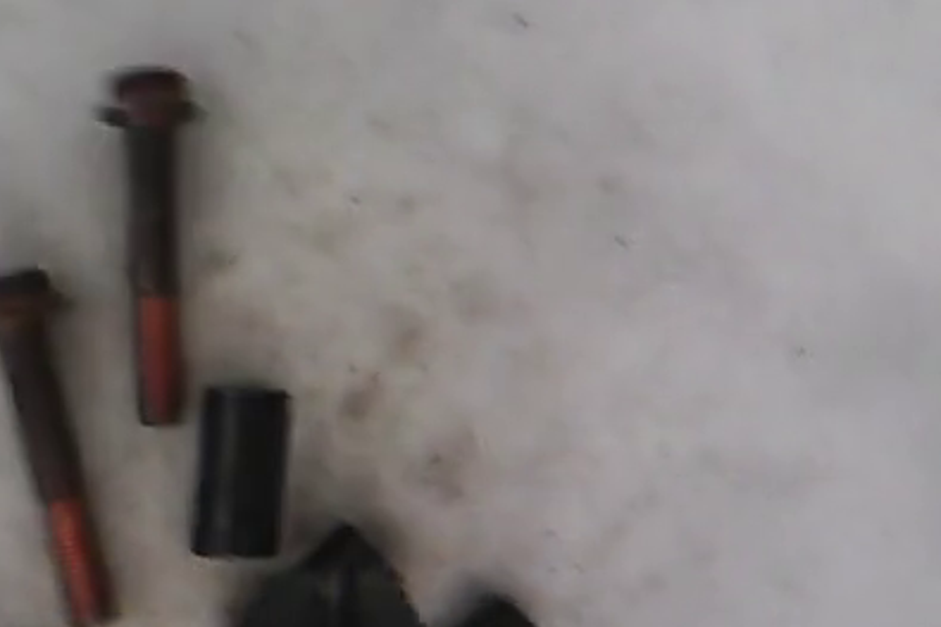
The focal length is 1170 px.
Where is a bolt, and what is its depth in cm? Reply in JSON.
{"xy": [153, 106], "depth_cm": 23.2}
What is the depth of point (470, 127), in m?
0.25
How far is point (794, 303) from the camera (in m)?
0.26
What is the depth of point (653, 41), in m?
0.26
